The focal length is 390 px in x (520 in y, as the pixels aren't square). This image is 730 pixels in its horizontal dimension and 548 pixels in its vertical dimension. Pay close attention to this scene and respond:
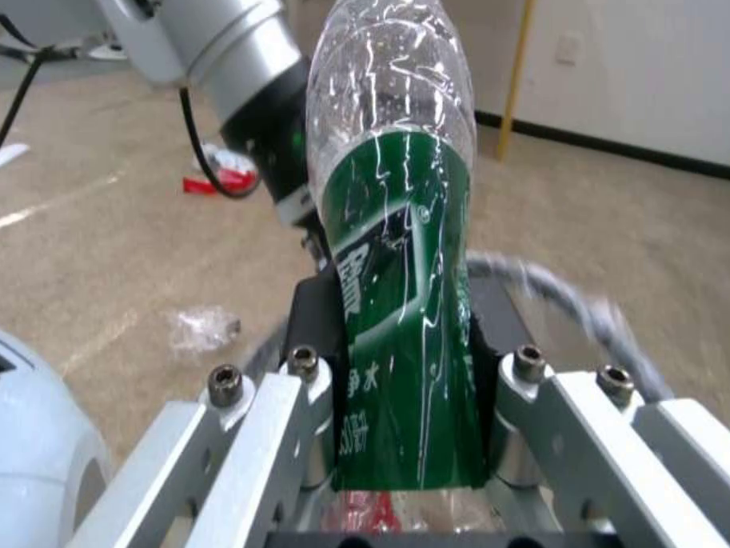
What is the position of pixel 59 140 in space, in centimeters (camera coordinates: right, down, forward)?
(-118.0, -38.7, 147.5)

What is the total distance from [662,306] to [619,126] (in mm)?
1153

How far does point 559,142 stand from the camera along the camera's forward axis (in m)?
2.00

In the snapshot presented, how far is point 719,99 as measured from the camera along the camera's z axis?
171.4 centimetres

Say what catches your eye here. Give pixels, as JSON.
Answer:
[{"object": "bottle", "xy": [397, 311]}, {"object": "clear wrapper", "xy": [201, 327]}]

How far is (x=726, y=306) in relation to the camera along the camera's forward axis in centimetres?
102.9

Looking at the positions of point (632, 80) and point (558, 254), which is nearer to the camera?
point (558, 254)

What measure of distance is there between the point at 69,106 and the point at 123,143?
21.89 inches

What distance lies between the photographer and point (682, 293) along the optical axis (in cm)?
105.6

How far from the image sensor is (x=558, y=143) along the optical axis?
1997 millimetres

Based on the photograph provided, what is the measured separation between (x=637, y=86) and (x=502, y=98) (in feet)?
1.92

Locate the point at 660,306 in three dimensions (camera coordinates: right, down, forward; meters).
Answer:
(0.756, 0.061, 1.002)

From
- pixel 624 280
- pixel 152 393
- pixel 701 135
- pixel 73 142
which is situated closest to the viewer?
pixel 152 393

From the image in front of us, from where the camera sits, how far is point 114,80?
2221mm

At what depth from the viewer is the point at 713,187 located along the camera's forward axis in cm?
168.9

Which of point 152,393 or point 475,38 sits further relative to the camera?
point 475,38

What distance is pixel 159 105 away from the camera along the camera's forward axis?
193.9 centimetres

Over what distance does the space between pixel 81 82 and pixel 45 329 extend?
1.90 m
